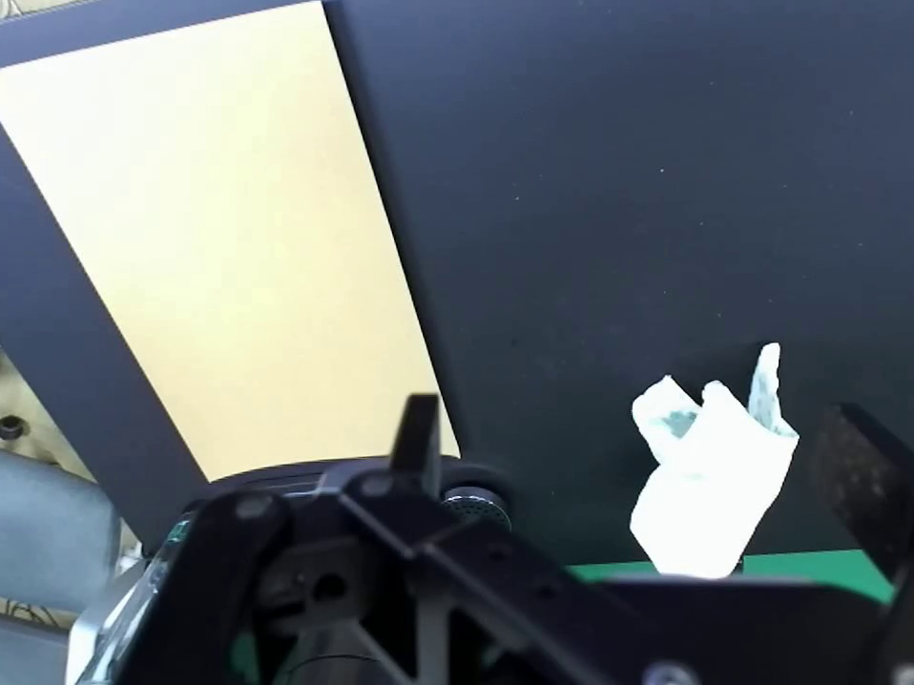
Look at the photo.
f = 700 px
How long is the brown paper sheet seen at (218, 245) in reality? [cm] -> 45.0 centimeters
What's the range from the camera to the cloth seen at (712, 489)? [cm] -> 56.3 centimeters
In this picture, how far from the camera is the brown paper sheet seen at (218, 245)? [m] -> 0.639 meters
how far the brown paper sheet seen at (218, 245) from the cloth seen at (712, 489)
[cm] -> 48.1 centimeters
